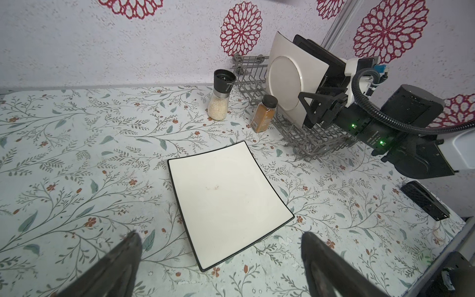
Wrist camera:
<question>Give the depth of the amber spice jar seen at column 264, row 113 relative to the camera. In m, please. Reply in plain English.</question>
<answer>Along the camera's viewing axis, the amber spice jar seen at column 264, row 113 is 0.480 m out.</answer>
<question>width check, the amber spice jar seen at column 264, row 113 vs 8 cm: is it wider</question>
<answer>nope</answer>
